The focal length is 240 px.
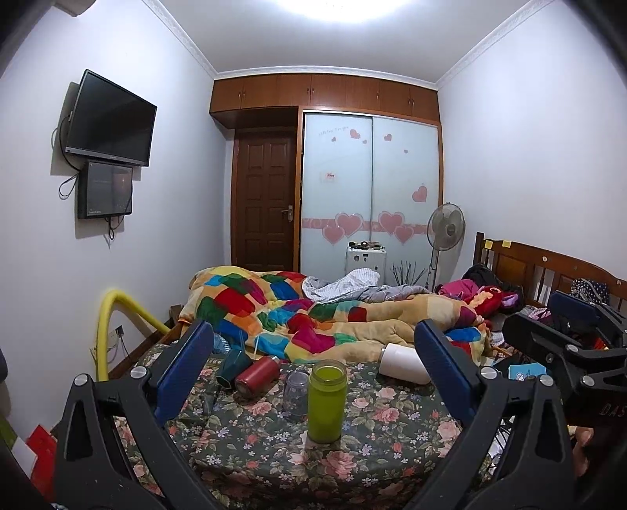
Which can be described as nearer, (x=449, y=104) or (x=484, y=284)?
(x=484, y=284)

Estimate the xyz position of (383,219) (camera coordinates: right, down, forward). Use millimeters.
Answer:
(707, -341, 2385)

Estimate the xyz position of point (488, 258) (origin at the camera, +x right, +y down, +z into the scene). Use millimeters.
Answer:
(1314, 41, 1465)

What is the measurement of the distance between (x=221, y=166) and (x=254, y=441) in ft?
9.921

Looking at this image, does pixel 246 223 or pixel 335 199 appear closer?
pixel 335 199

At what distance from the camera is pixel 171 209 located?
5.712ft

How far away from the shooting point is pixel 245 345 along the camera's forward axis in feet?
2.620

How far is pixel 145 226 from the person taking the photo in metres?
1.400

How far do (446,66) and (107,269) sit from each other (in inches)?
126.97

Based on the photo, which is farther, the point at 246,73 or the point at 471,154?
the point at 246,73

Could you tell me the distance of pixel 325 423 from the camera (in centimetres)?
33.2

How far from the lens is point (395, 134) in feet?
7.270

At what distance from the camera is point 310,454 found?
1.054 ft

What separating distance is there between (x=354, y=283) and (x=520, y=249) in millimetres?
1116

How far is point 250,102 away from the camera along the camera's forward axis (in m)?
2.144

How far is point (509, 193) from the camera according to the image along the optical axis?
1237mm

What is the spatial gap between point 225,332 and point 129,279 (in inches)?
37.43

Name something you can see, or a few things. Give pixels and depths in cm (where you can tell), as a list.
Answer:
- clear cup (296,392)
- red cup (258,377): 47.7 cm
- yellow padded rail (103,327)
- dark teal cup (231,367): 49.0 cm
- white cup (404,363): 49.4 cm
- patchwork quilt (294,310)
